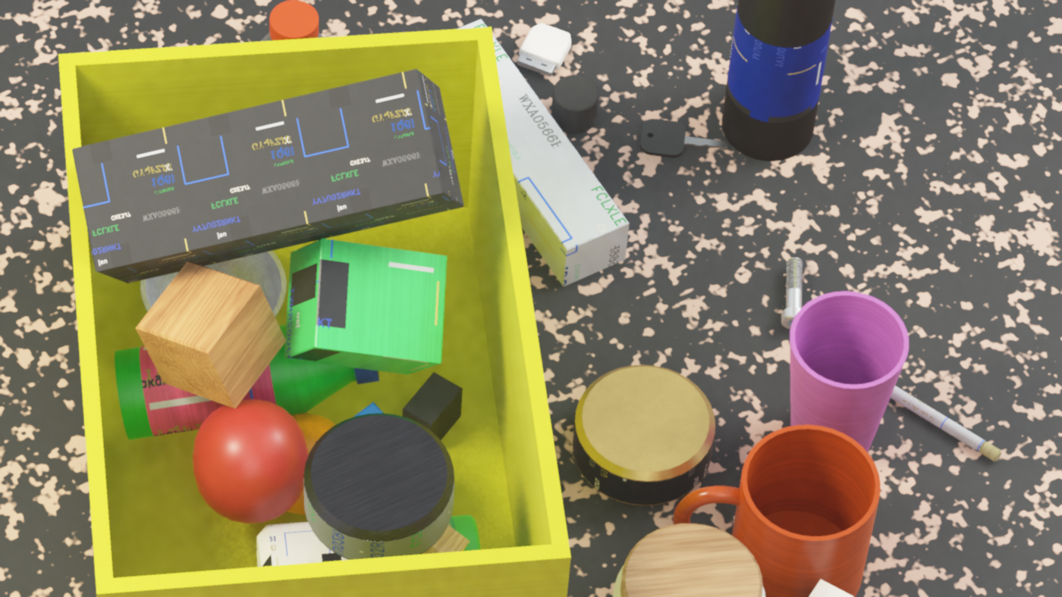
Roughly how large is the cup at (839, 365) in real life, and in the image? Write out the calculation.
Actual size ≈ 8.3 cm
Opposite edges: (820, 425), (864, 294)
Apparent size = √((864 − 820)² + (425 − 294)²) = 138 px
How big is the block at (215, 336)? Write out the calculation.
Actual size ≈ 7.4 cm
Opposite edges: (160, 295), (262, 371)
Apparent size = √((262 − 160)² + (371 − 295)²) = 127 px
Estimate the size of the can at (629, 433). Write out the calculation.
Actual size ≈ 8.4 cm
Opposite edges: (574, 428), (713, 442)
Apparent size = √((713 − 574)² + (442 − 428)²) = 140 px
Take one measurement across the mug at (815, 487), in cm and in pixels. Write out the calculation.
Actual size ≈ 9.2 cm
Opposite edges: (757, 562), (853, 440)
Apparent size = √((853 − 757)² + (562 − 440)²) = 155 px
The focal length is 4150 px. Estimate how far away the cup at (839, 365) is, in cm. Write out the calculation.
Depth = focal length × actual size / apparent size = 4150 × 8.3 / 138 = 249.6 cm
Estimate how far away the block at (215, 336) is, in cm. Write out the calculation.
Depth = focal length × actual size / apparent size = 4150 × 7.4 / 127 = 241.8 cm
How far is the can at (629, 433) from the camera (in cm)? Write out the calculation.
Depth = focal length × actual size / apparent size = 4150 × 8.4 / 140 = 249.0 cm
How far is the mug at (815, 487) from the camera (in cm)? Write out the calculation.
Depth = focal length × actual size / apparent size = 4150 × 9.2 / 155 = 246.3 cm
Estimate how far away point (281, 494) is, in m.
2.39
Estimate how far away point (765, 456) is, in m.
2.44
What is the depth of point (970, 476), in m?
2.53
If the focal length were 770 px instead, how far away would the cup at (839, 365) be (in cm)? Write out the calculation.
Depth = focal length × actual size / apparent size = 770 × 8.3 / 138 = 46.3 cm
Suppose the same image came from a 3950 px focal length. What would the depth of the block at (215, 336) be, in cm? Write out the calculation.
Depth = focal length × actual size / apparent size = 3950 × 7.4 / 127 = 230.2 cm
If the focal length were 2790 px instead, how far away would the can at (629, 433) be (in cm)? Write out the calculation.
Depth = focal length × actual size / apparent size = 2790 × 8.4 / 140 = 167.4 cm
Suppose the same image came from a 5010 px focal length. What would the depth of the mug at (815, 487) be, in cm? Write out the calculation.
Depth = focal length × actual size / apparent size = 5010 × 9.2 / 155 = 297.4 cm
